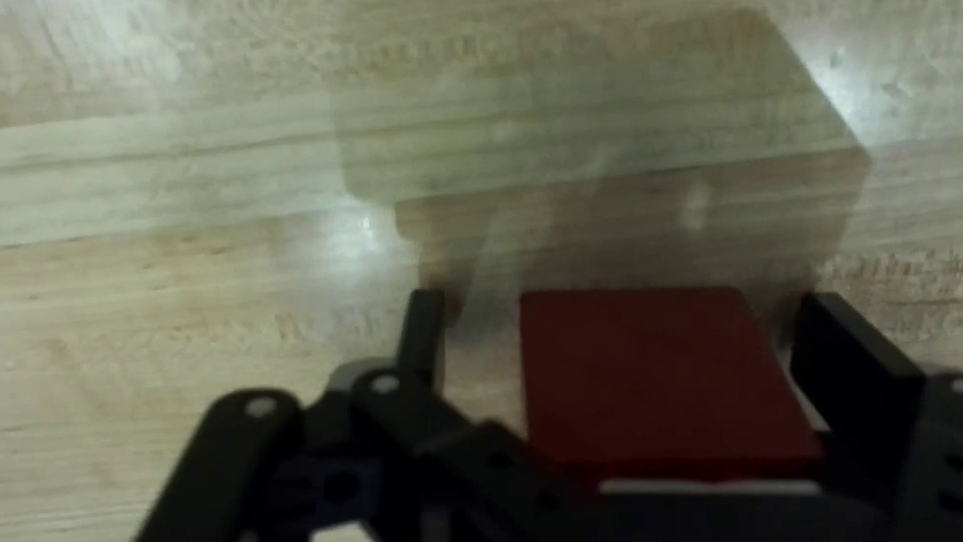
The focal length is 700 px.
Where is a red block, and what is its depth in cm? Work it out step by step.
Position in the image: (660, 367)
Opposite edges: (522, 388), (789, 382)
Size in the image = √((789 - 522)² + (388 - 382)²) = 267 px
Physical size ≈ 5.0 cm
Depth = focal length × physical size / size in the image = 700 × 5.0 / 267 = 13.1 cm
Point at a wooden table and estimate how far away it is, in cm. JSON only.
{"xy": [119, 309], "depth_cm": 16.2}
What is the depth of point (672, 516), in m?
0.089
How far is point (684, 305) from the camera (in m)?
0.152
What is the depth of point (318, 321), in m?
0.164
